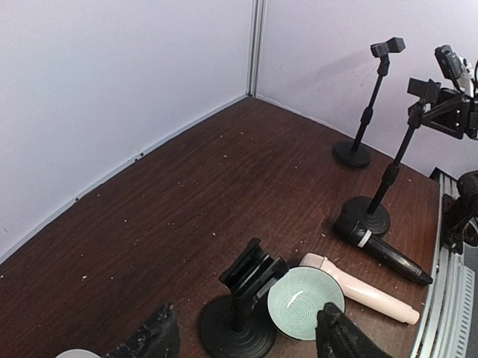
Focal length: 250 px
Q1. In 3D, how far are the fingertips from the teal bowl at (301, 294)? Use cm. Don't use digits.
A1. thirty centimetres

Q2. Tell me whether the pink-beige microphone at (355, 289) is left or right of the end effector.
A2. right

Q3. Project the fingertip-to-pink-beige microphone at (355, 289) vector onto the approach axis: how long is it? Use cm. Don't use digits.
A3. nineteen centimetres

